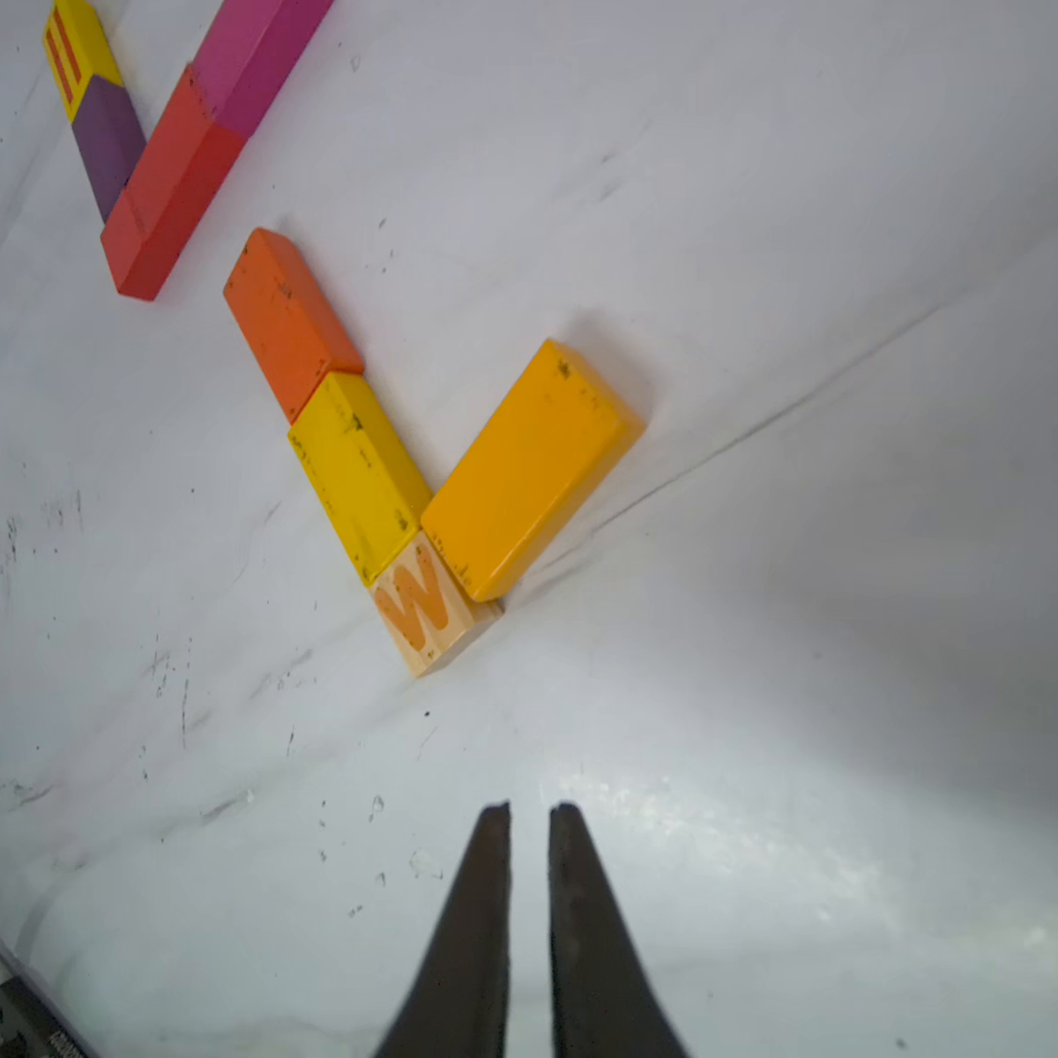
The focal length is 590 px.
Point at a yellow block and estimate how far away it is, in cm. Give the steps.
Pixel: (564, 428)
Opposite edges: (446, 563), (601, 378)
Apparent size = √((601 − 446)² + (563 − 378)²) = 241 px
Physical size ≈ 6.1 cm
Distance from the camera = focal length × physical size / apparent size = 590 × 6.1 / 241 = 14.9 cm
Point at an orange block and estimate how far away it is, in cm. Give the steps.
Pixel: (288, 321)
Opposite edges: (247, 341), (324, 296)
Apparent size = √((324 − 247)² + (341 − 296)²) = 89 px
Physical size ≈ 3.1 cm
Distance from the camera = focal length × physical size / apparent size = 590 × 3.1 / 89 = 20.6 cm
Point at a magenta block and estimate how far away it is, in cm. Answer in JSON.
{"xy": [229, 56], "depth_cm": 20.4}
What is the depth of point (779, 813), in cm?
13.1
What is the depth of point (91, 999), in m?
0.327
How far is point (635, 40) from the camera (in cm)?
14.3
